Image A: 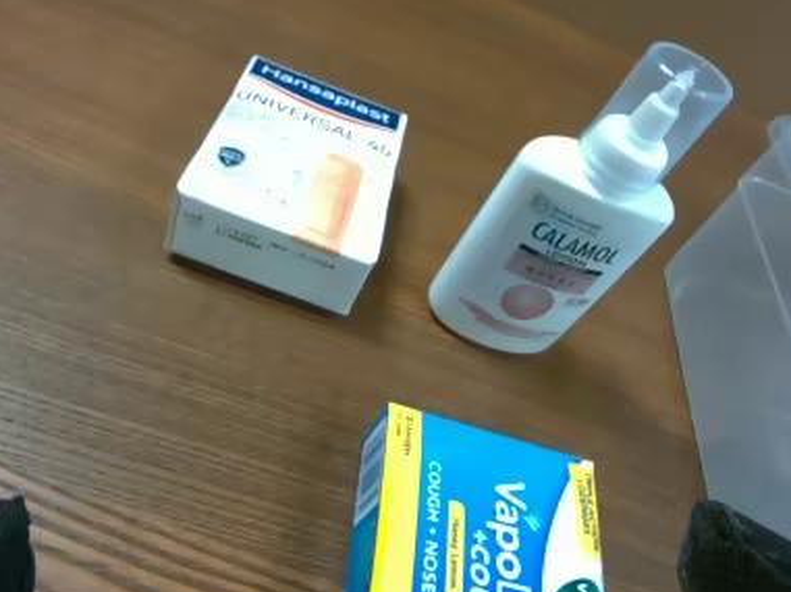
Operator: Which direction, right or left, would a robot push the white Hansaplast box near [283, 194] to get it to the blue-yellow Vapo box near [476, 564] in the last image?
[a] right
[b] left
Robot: [a] right
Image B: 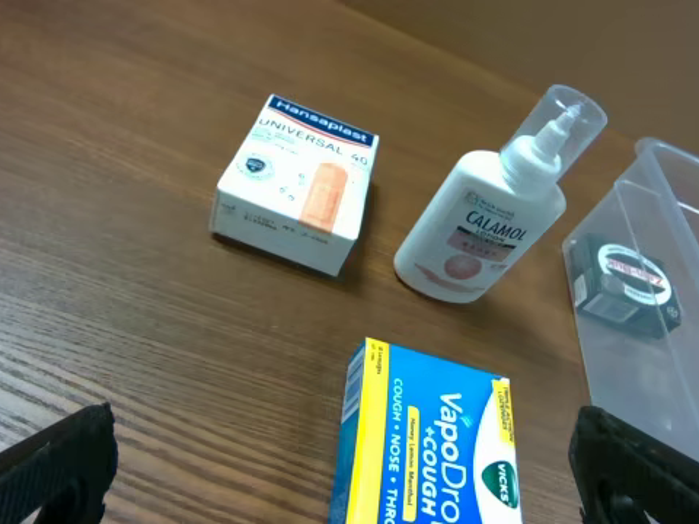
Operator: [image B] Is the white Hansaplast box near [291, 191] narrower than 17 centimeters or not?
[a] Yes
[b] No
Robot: [a] Yes
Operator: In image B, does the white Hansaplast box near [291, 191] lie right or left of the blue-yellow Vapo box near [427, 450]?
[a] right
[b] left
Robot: [b] left
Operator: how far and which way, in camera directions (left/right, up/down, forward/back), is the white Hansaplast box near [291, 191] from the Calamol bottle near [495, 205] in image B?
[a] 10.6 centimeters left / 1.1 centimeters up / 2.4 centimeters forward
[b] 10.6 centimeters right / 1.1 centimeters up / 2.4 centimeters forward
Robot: [a] 10.6 centimeters left / 1.1 centimeters up / 2.4 centimeters forward
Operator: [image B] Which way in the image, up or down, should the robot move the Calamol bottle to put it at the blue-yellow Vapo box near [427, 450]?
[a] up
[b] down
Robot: [b] down
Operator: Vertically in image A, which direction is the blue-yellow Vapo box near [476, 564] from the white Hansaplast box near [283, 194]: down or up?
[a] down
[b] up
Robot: [a] down
